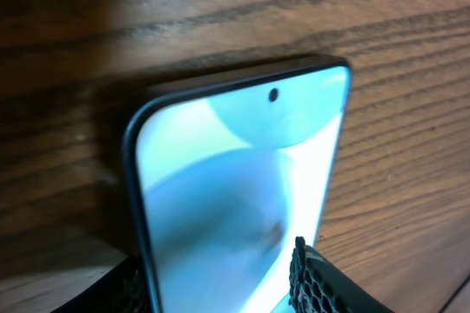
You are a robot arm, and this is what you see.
<question>What's the spacing between the jaw tips and the phone at (231, 139)? Give it in centimetres.</question>
<answer>4.3</answer>
